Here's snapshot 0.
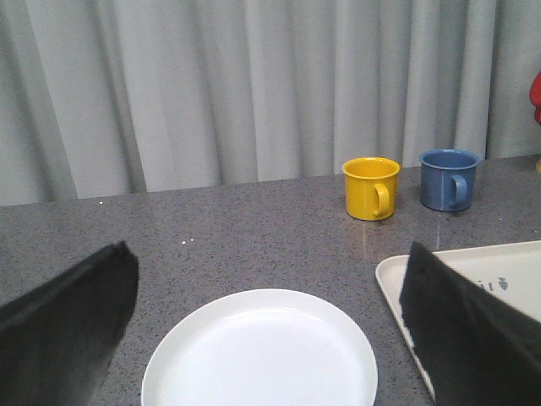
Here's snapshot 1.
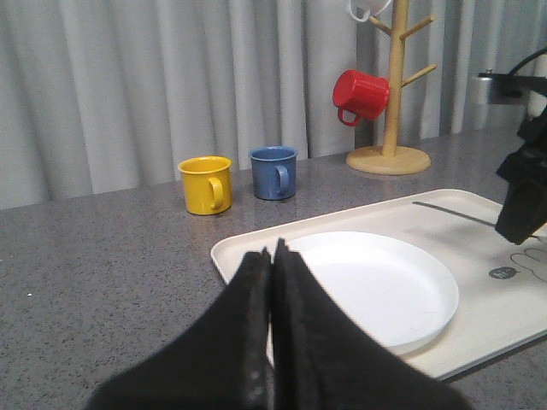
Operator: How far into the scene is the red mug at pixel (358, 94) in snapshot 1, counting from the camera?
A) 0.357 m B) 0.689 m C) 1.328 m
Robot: B) 0.689 m
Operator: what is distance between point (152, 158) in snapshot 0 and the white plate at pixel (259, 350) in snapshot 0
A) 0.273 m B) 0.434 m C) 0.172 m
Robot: B) 0.434 m
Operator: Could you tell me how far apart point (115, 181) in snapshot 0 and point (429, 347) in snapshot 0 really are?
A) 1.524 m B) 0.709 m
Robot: B) 0.709 m
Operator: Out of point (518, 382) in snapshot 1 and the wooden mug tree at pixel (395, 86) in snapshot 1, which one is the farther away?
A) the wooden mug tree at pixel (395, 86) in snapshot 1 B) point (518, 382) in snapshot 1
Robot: A) the wooden mug tree at pixel (395, 86) in snapshot 1
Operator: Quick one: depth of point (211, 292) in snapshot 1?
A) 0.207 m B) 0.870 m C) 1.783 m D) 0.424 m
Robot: D) 0.424 m
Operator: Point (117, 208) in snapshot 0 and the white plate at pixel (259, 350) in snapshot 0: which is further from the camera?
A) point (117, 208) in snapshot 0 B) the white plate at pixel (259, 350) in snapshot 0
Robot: A) point (117, 208) in snapshot 0
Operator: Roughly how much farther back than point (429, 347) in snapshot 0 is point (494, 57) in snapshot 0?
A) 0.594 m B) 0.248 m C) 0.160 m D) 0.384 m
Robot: A) 0.594 m
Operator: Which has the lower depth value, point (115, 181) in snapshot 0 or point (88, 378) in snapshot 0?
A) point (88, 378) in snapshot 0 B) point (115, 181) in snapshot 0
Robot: A) point (88, 378) in snapshot 0
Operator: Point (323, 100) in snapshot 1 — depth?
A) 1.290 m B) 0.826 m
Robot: B) 0.826 m
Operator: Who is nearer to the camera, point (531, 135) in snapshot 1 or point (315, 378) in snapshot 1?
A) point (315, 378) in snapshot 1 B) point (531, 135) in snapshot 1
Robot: A) point (315, 378) in snapshot 1
